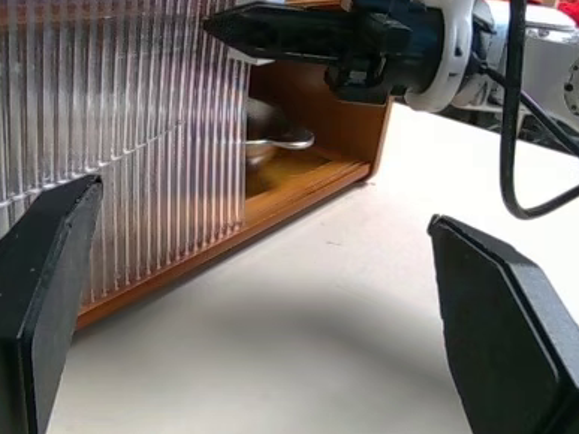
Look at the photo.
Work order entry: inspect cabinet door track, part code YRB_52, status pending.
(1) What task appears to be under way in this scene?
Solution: Robot arms seem to be opening or closing the ribbed, see-through door of a wooden cabinet.
(2) Is the spot at pixel (x=271, y=132) less than 21 cm away from where the picture was taken?
Solution: No
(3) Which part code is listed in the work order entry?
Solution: The part code listed is YRB_52.
(4) Distance of pixel (x=271, y=120) from the lens? Use cm. Tell me briefly.
Solution: Roughly 48.2 cm.
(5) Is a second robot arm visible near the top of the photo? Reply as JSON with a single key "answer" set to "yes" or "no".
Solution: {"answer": "yes"}
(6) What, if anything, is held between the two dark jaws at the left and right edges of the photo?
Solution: Nothing is held between those two jaws.
